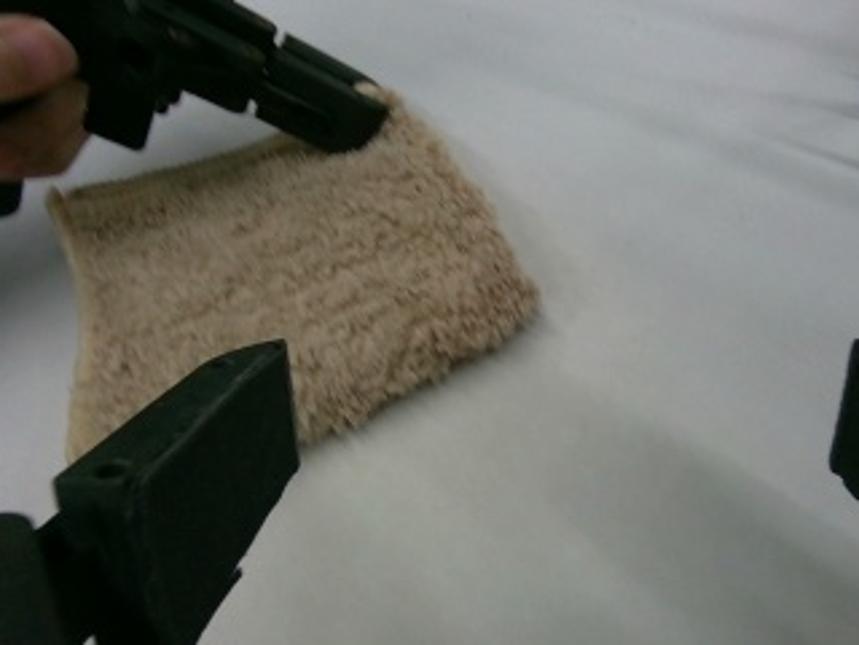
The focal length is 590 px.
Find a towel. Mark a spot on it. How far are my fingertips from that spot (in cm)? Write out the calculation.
Where the fingertips would meet: pixel (555, 356), depth ~ 11.2 cm
Towel: pixel (291, 283), depth ~ 17.4 cm
Ahead = object depth - fingertip depth = 17.4 - 11.2 = 6.2 cm
Right of the fingertips ~ -7.4 cm
Down from the fingertips ~ -1.8 cm
Distance = sqrt(ahead**2 + right**2 + down**2) = sqrt(6.2**2 + (-7.4)**2 + (-1.8)**2) = 9.8 cm
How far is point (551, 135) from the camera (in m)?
0.209
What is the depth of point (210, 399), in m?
0.071
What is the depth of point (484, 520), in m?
0.137
